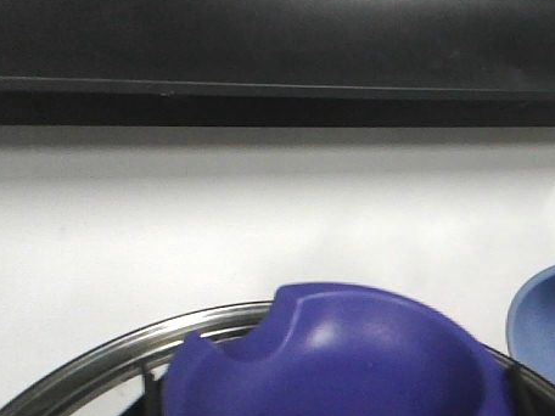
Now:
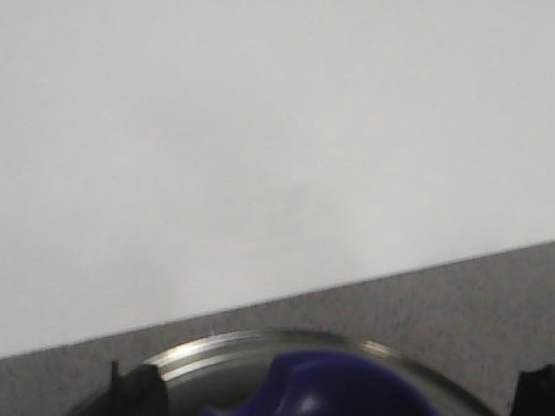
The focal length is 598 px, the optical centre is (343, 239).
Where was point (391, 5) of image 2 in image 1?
[510, 216]
